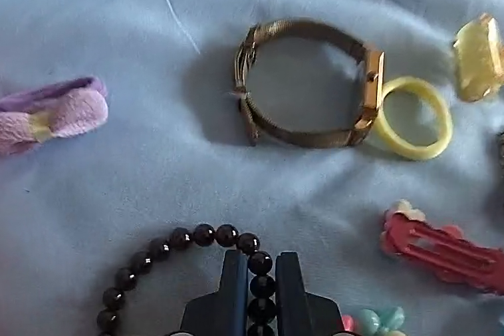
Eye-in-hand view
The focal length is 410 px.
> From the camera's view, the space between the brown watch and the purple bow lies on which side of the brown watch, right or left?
left
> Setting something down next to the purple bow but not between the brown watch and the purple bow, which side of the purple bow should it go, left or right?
left
